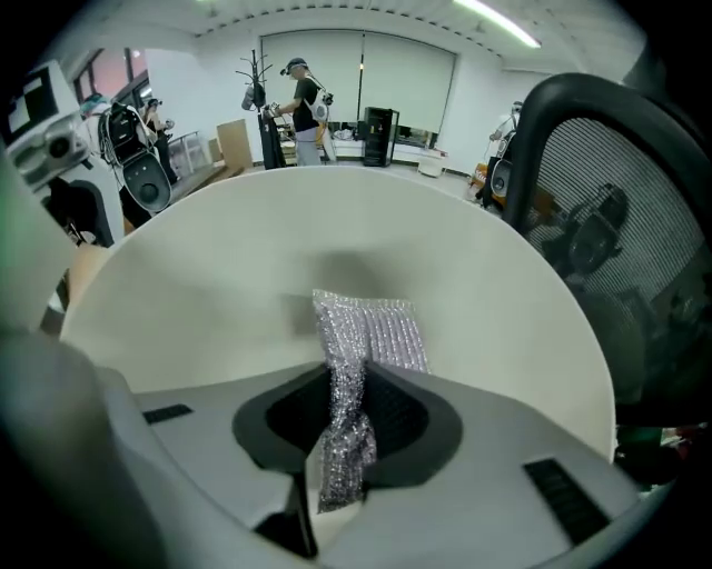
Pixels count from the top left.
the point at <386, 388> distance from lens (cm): 8
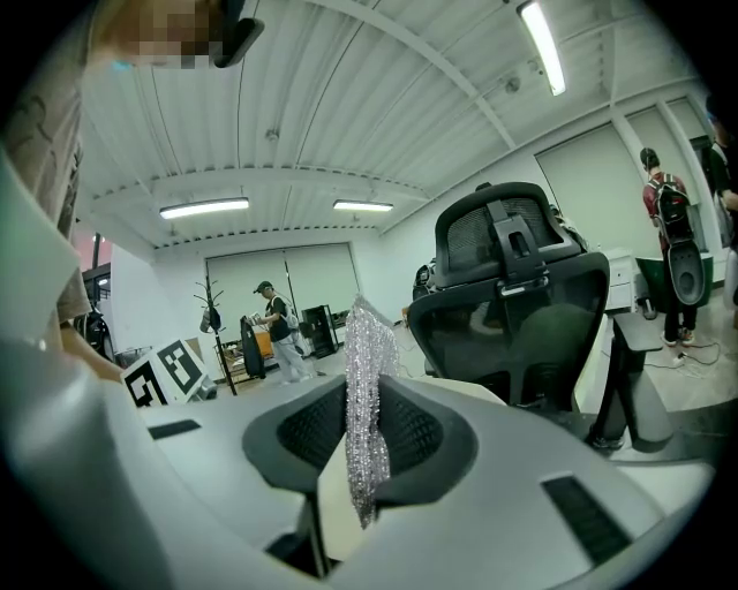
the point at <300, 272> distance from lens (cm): 402
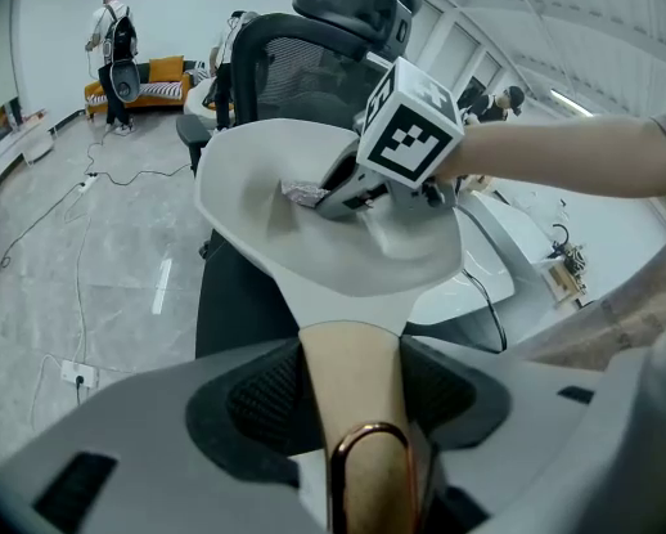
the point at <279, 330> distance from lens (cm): 19
